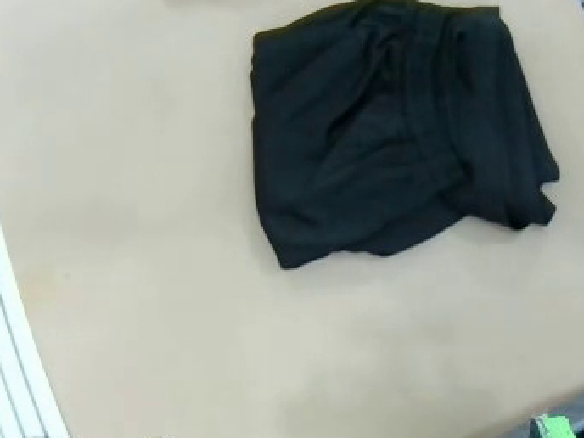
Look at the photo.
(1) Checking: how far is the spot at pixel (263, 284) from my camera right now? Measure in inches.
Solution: 20.0 inches
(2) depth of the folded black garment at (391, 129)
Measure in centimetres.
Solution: 48.6 centimetres
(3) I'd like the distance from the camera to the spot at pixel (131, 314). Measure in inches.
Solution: 20.3 inches
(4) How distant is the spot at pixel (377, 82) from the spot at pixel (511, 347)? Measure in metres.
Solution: 0.247 metres
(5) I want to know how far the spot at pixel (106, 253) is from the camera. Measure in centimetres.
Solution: 53.0 centimetres
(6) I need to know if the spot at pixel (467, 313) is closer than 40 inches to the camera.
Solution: yes
